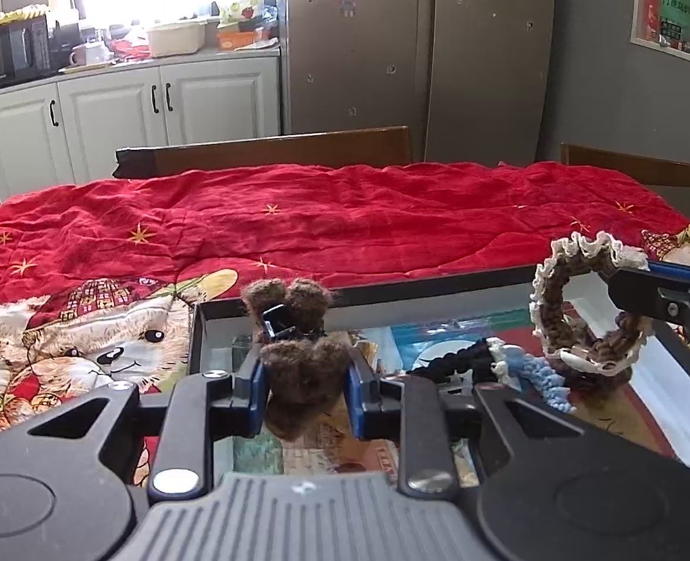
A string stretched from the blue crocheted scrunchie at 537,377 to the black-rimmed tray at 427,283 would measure 3.9 inches.
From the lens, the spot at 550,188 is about 20.5 inches away.
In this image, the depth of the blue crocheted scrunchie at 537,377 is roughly 9.8 inches.
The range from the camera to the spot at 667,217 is 18.5 inches.
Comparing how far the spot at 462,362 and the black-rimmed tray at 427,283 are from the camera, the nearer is the spot at 462,362.
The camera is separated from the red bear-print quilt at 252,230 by 15.8 inches.
